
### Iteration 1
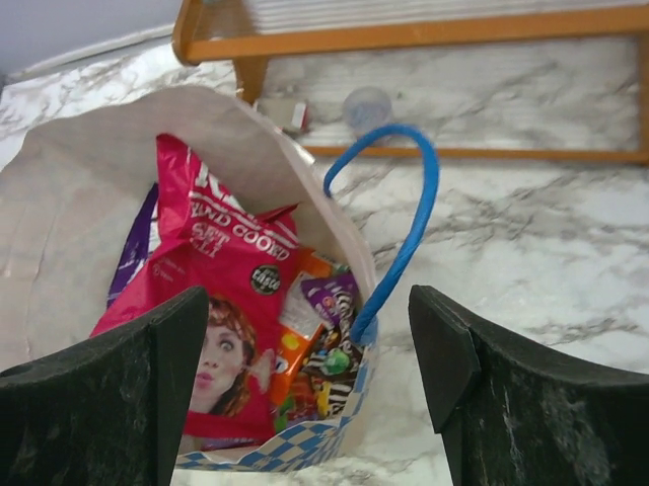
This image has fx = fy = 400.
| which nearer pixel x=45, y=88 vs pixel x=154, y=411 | pixel x=154, y=411 |

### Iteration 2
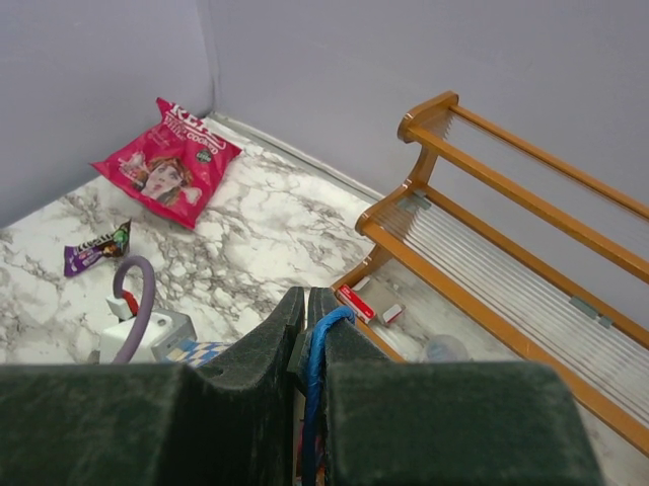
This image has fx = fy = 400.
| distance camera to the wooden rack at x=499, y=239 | 54 cm |

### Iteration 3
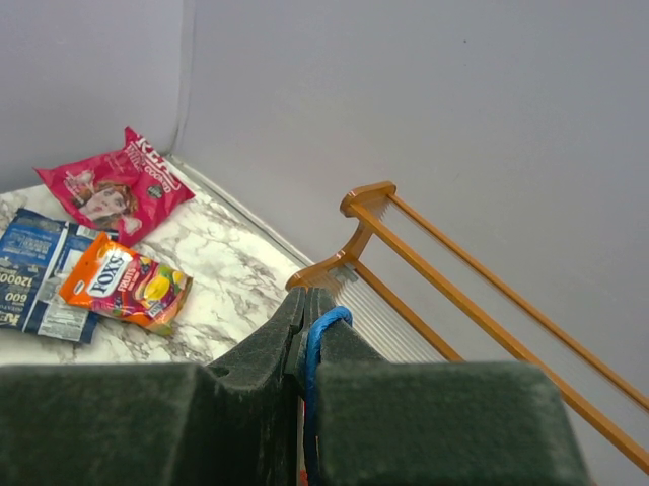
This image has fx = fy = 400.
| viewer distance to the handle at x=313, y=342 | 9 cm |
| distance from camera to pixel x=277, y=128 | 79 cm |

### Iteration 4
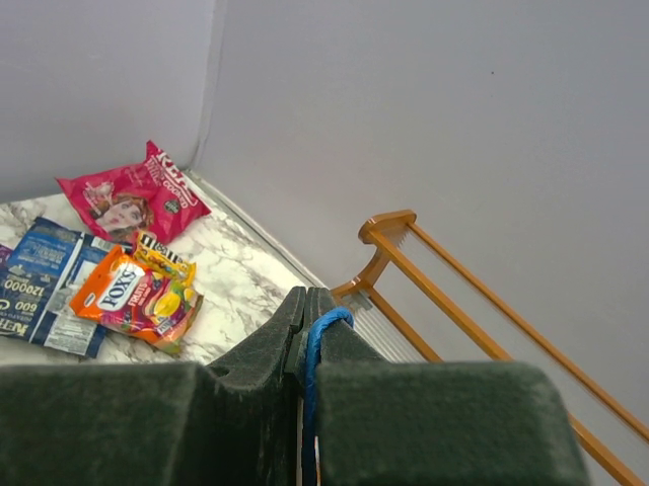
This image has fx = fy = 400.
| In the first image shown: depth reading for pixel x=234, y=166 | 35 cm |

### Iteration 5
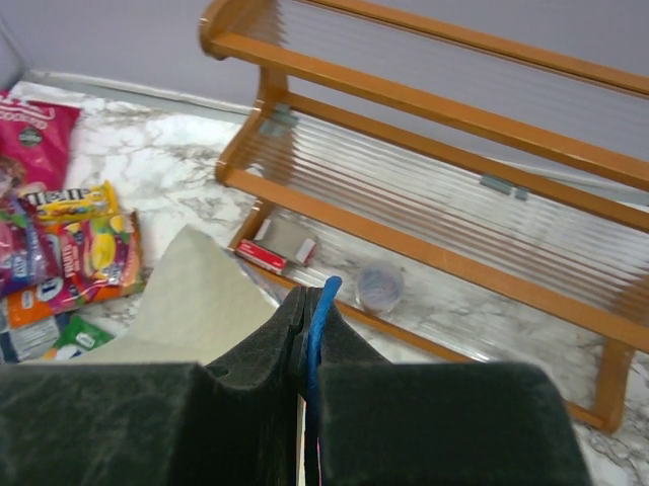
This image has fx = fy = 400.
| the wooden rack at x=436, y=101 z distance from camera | 29 cm |
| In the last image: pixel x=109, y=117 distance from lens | 68 cm |
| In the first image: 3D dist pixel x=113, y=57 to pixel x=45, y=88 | 15 cm |
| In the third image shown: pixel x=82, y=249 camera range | 60 cm |
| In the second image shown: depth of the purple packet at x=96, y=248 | 62 cm |
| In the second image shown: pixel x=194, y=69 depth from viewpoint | 87 cm |
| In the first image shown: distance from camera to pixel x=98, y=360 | 8 cm |
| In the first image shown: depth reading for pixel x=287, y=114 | 55 cm |
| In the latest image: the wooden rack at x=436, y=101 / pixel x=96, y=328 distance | 48 cm |
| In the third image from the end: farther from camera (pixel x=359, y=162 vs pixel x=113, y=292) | pixel x=359, y=162 |
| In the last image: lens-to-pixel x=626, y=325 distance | 34 cm |
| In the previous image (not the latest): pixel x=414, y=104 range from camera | 62 cm |
